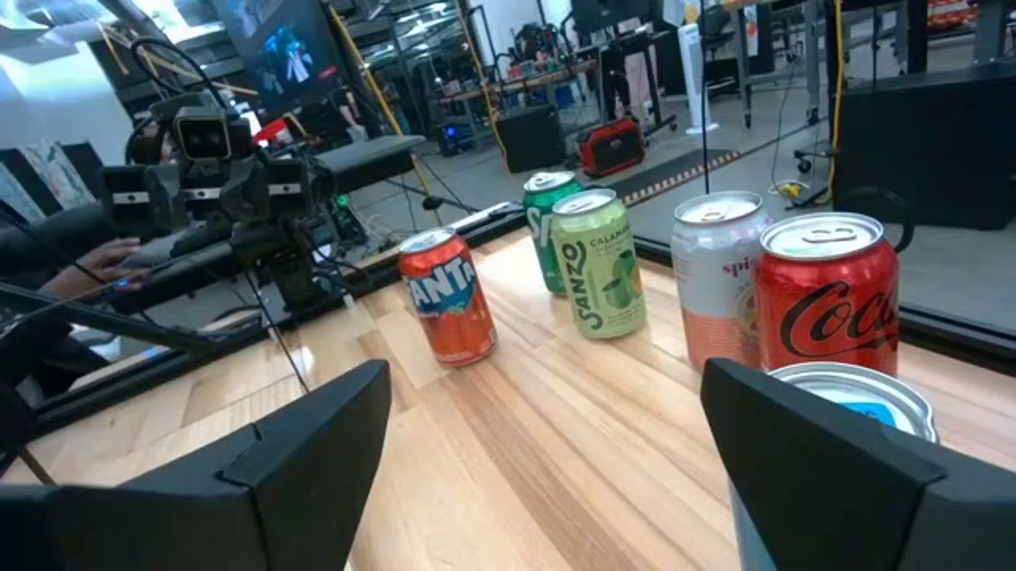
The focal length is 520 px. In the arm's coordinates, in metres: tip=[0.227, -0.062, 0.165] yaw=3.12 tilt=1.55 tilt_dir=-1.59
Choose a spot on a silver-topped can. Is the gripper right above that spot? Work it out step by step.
Silver-topped can: pixel (721, 221)
Spot straight below the gripper: below the picture
Gap right in the picture ≈ 0.112 m
Gap up in the picture ≈ 0.214 m
Picture right, in the arm's axes = (cos(yaw), sin(yaw)) = (cos(3.12), sin(3.12)) = (-1.000, 0.022)
Picture up, in the arm's axes = (-sin(yaw), cos(yaw)) = (-0.022, -1.000)
Move = gap right × picture right + gap up × picture up = 0.112 × (-1.000, 0.022) + 0.214 × (-0.022, -1.000) = (-0.117, -0.212) m
Goal = tip + move = (0.227, -0.062) + (-0.117, -0.212) = (0.110, -0.274) m
Distance to move = √((-0.117)² + (-0.212)²) = 0.242 m
Lined up (within 0.02 m)? 0.242 ≥ 0.02, so no
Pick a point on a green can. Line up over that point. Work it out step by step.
Green can: pixel (591, 229)
Spot straight below the gripper: below the picture
Gap right in the picture ≈ 0.041 m
Gap up in the picture ≈ 0.304 m
Picture right, in the arm's axes = (cos(yaw), sin(yaw)) = (cos(3.12), sin(3.12)) = (-1.000, 0.022)
Picture up, in the arm's axes = (-sin(yaw), cos(yaw)) = (-0.022, -1.000)
Move = gap right × picture right + gap up × picture up = 0.041 × (-1.000, 0.022) + 0.304 × (-0.022, -1.000) = (-0.048, -0.303) m
Goal = tip + move = (0.227, -0.062) + (-0.048, -0.303) = (0.179, -0.365) m
Distance to move = √((-0.048)² + (-0.303)²) = 0.307 m
Lined up to begin with (within 0.02 m)? 0.307 ≥ 0.02, so no
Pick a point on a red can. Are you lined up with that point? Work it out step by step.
Red can: pixel (435, 260)
Spot straight below the gripper: below the picture
Gap right in the picture ≈ -0.091 m
Gap up in the picture ≈ 0.324 m
Picture right, in the arm's axes = (cos(yaw), sin(yaw)) = (cos(3.12), sin(3.12)) = (-1.000, 0.022)
Picture up, in the arm's axes = (-sin(yaw), cos(yaw)) = (-0.022, -1.000)
Move = gap right × picture right + gap up × picture up = -0.091 × (-1.000, 0.022) + 0.324 × (-0.022, -1.000) = (0.084, -0.326) m
Goal = tip + move = (0.227, -0.062) + (0.084, -0.326) = (0.311, -0.388) m
Distance to move = √(0.084² + (-0.326)²) = 0.337 m
Lined up (within 0.02 m)? 0.337 ≥ 0.02, so no
